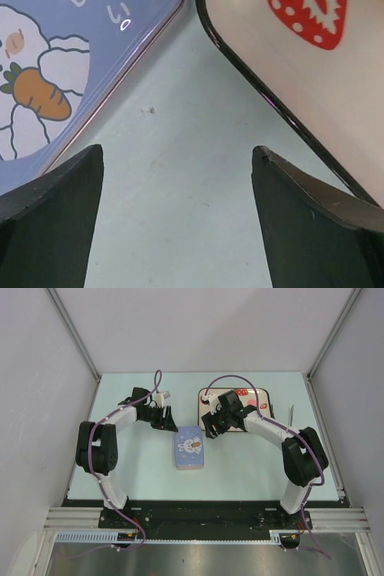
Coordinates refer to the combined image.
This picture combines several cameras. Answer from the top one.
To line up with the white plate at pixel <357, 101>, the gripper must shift right.
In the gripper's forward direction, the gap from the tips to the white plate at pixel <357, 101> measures 6.1 cm.
